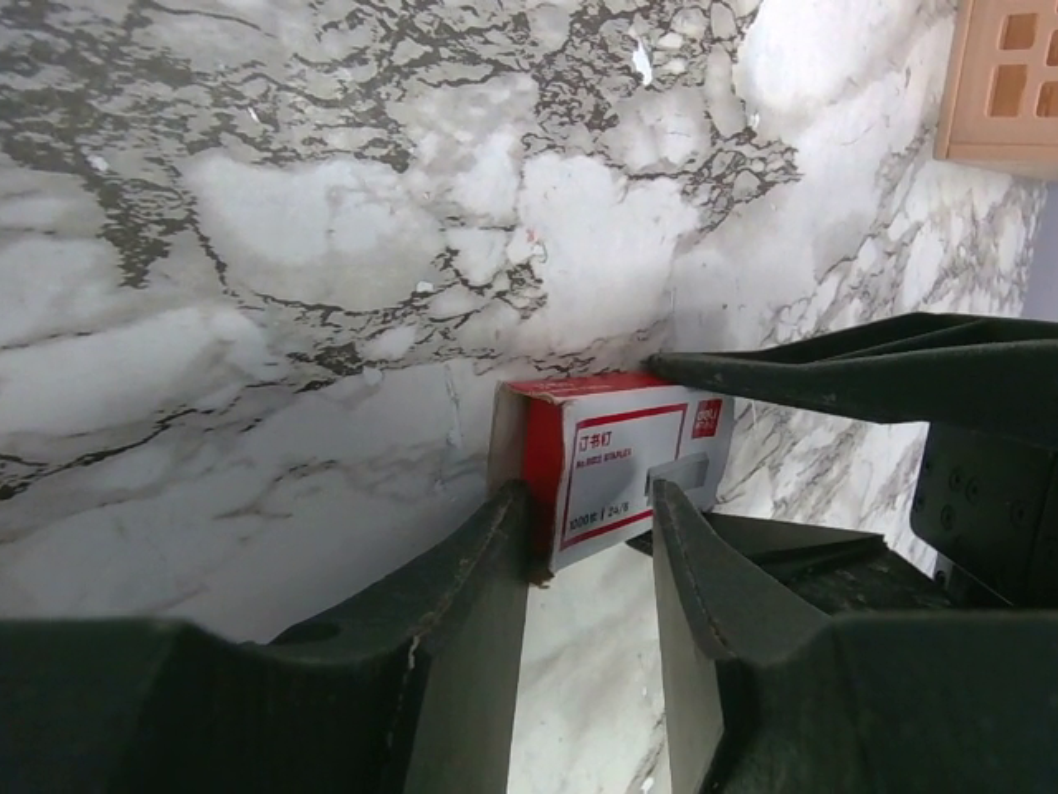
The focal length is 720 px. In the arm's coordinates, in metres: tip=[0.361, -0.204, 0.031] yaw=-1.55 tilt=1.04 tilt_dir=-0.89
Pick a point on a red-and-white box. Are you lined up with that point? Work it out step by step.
Red-and-white box: pixel (597, 434)
Where the gripper would land if lowered straight down: (584, 494)
Gap right in the image ≈ 0.004 m
Gap up in the image ≈ 0.012 m
Image right, in the arm's axes = (cos(yaw), sin(yaw)) = (cos(-1.55), sin(-1.55)) = (0.021, -1.000)
Image up, in the arm's axes = (-sin(yaw), cos(yaw)) = (1.000, 0.021)
Move = gap right * image right + gap up * image up = 0.004 * (0.021, -1.000) + 0.012 * (1.000, 0.021) = (0.012, -0.004) m
Target = tip + move = (0.361, -0.204) + (0.012, -0.004) = (0.373, -0.208) m
Length of the move = sqrt(0.012^2 + (-0.004)^2) = 0.013 m
Lined up (within 0.02 m)? 0.013 < 0.02, so yes
